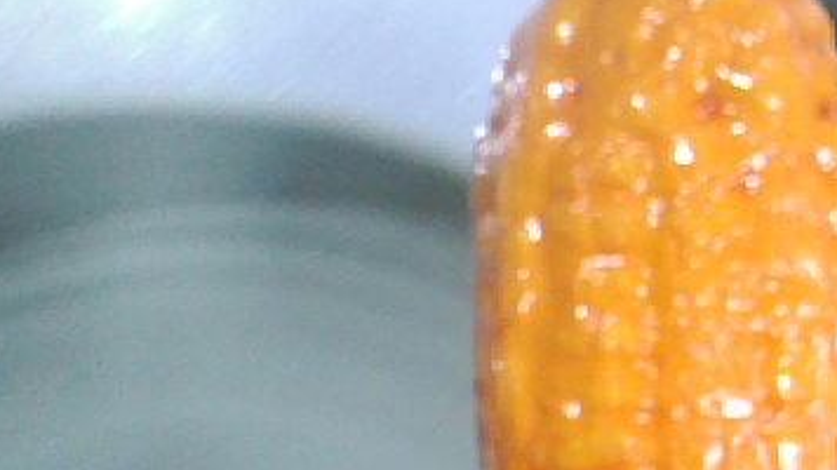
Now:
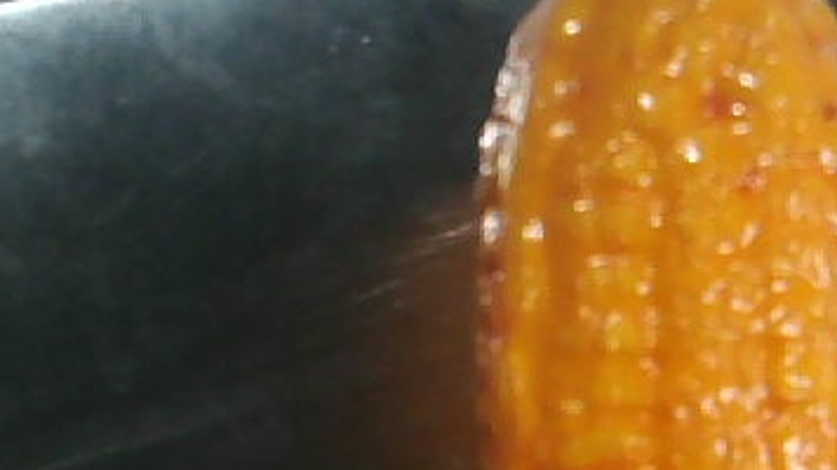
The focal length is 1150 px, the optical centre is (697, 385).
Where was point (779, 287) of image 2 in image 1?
moved
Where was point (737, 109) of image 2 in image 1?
moved
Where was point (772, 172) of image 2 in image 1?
moved
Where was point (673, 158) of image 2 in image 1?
moved
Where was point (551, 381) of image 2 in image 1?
moved
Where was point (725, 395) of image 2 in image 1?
moved
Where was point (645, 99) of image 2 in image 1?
moved
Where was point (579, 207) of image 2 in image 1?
moved
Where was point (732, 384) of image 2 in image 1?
moved
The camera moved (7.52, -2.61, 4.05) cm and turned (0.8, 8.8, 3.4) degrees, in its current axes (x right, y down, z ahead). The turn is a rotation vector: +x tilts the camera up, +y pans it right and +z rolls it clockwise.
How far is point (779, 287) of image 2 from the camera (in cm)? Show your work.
Same point in image 1: it moved, so can't triangulate
Depth ≈ 9.0 cm
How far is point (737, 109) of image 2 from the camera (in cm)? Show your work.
Same point in image 1: it moved, so can't triangulate
Depth ≈ 8.9 cm
